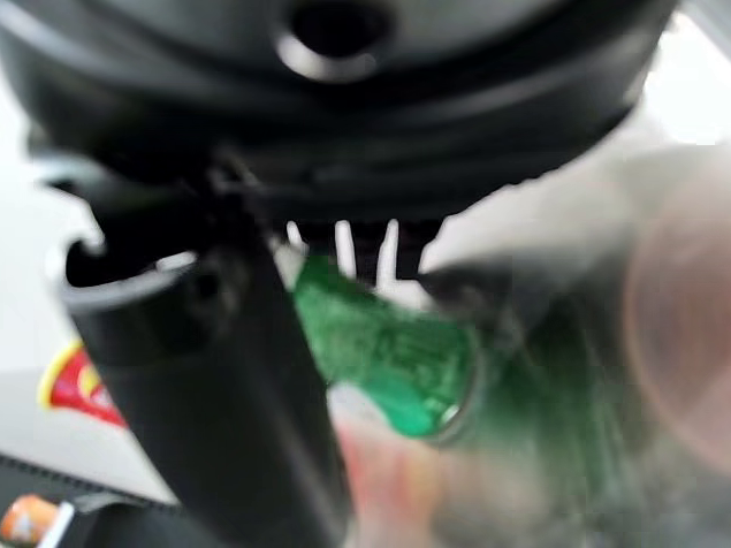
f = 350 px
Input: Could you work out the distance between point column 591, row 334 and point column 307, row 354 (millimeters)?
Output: Roughly 131 mm.
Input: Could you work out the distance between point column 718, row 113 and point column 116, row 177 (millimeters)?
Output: Roughly 215 mm.
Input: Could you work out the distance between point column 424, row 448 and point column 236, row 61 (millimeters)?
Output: Roughly 165 mm.
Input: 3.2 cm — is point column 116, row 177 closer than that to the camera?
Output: No.
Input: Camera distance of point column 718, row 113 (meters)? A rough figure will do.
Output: Close to 0.15 m.
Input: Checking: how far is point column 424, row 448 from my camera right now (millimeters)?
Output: About 160 mm.
